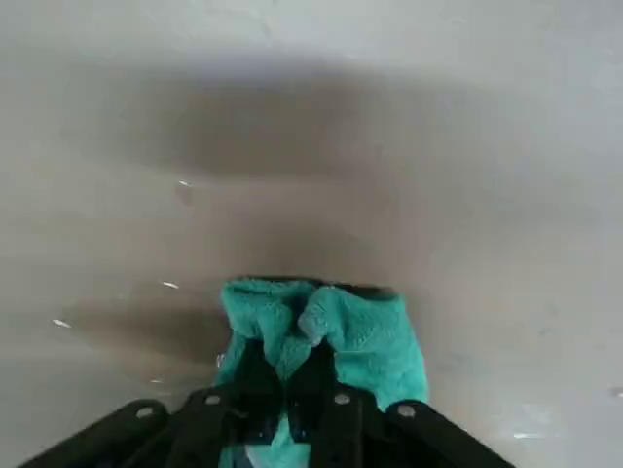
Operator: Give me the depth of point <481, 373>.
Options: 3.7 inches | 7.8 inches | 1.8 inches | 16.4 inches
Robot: 7.8 inches
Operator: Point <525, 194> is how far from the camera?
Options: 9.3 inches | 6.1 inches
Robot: 6.1 inches
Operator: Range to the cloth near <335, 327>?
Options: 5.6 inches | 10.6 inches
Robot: 5.6 inches
